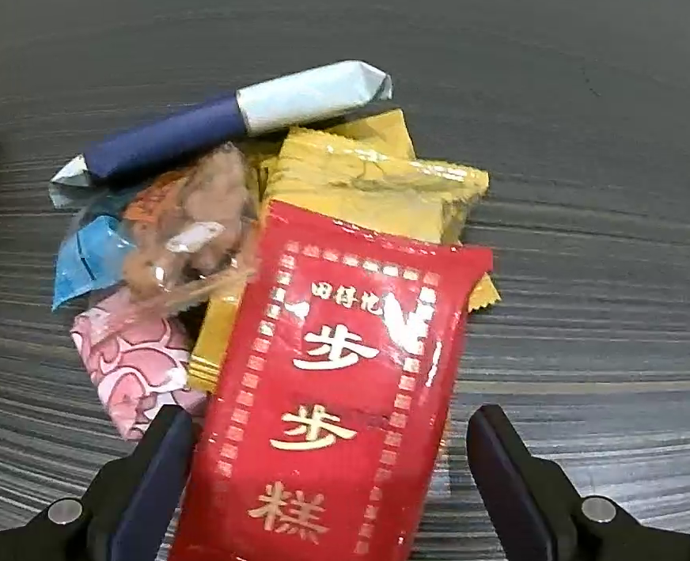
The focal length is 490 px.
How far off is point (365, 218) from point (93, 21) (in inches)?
11.41

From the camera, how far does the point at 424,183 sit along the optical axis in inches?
6.30

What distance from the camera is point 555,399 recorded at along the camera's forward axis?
0.495 ft

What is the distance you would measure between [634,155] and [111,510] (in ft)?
0.833

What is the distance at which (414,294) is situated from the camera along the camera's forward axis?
0.384 feet

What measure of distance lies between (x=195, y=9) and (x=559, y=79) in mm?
232

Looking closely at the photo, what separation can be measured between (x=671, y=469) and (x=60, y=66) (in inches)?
15.04

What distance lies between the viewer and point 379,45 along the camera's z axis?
0.819ft

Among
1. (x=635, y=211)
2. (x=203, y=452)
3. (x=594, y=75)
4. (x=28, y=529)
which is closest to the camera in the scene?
(x=28, y=529)

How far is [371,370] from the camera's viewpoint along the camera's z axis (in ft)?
0.364

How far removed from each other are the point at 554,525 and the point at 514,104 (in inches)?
8.22

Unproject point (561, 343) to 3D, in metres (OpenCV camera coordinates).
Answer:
(0.077, 0.022, 0.161)

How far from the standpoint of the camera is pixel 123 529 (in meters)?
0.068

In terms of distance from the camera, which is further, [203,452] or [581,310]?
[581,310]

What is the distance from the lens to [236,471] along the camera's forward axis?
10.4cm

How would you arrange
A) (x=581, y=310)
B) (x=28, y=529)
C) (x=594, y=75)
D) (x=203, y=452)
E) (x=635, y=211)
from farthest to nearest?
1. (x=594, y=75)
2. (x=635, y=211)
3. (x=581, y=310)
4. (x=203, y=452)
5. (x=28, y=529)

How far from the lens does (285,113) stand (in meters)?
0.164

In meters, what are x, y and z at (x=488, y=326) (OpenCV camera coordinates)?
(0.050, 0.016, 0.165)

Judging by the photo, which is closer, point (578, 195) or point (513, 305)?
point (513, 305)

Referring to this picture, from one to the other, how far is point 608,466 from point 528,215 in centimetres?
10.2

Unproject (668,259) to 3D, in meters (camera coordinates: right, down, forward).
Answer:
(0.141, -0.010, 0.180)

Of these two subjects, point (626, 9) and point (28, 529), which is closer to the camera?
point (28, 529)

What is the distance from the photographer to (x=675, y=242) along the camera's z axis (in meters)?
0.184
